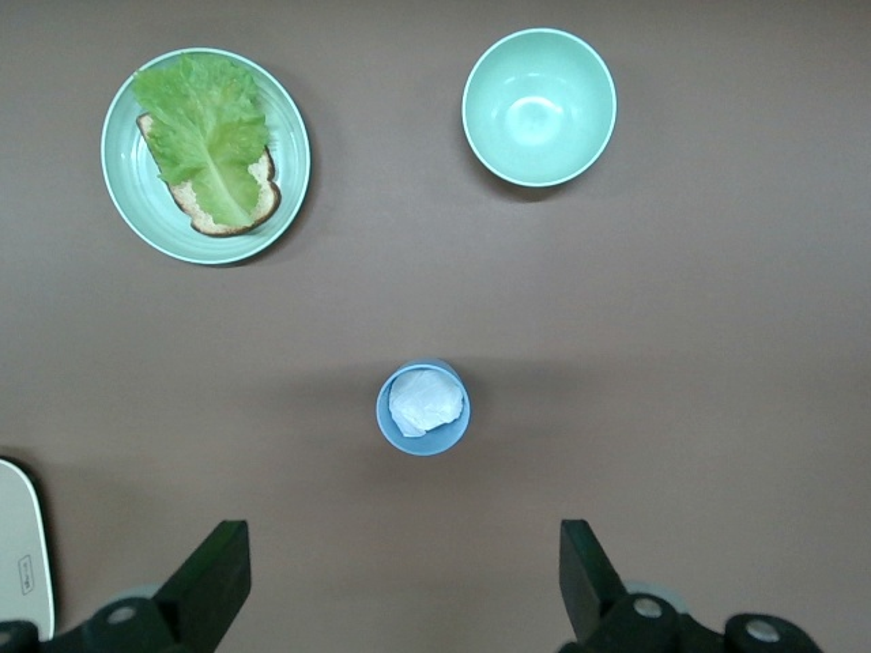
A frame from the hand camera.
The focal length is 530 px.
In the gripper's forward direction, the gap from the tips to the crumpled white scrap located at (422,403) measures 12.7 in.
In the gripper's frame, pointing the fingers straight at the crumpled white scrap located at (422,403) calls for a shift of 0.2 in to the left and 1.2 in down.
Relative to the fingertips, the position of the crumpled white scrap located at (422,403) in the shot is higher.
